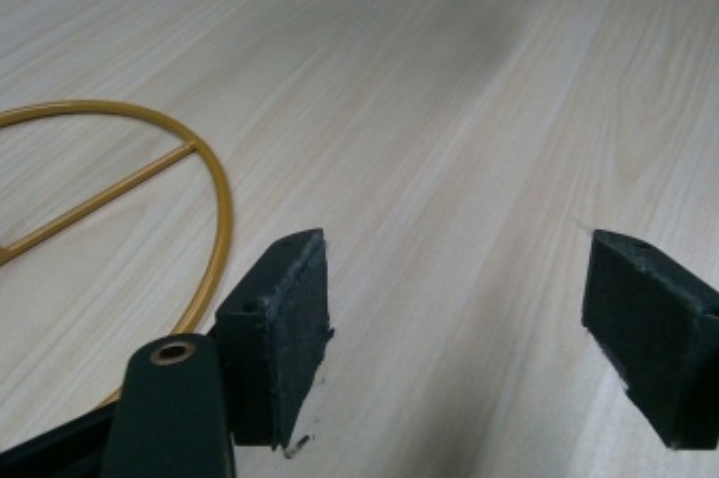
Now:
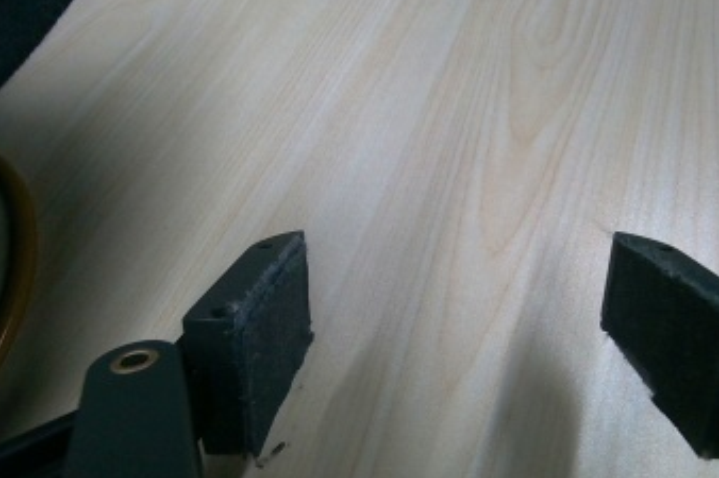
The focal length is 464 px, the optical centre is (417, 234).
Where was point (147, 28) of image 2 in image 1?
[313, 50]
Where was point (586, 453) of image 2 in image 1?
hidden
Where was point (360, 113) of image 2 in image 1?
[491, 140]
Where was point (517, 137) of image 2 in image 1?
[623, 175]
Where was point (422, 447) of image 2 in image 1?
[544, 408]
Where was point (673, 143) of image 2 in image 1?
out of view
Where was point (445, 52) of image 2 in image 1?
[562, 98]
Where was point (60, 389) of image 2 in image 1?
hidden
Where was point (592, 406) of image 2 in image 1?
hidden
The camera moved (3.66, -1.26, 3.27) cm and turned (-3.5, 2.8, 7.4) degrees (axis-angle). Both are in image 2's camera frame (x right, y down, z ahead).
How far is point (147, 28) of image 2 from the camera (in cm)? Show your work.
Same point in image 1: (313, 50)
Lens distortion: small
With the camera's turn undone = (313, 50) rotated by (3.5, -2.8, -7.4) degrees = (260, 31)
Parallax in x = 260 − 147 = 113 px
Pixels from centre = 260 − 417 = -157 px
Depth = (focal length × move right − pixels from centre × move ahead) / parallax = (464 × 3.66 − (-157) × 3.27) / 113 = (1698.24 − (-513.39)) / 113 = 2211.63 / 113 = 19.6 cm
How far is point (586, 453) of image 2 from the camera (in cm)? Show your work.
Same point in image 1: hidden, so can't triangulate
Estimated depth ≈ 11.1 cm
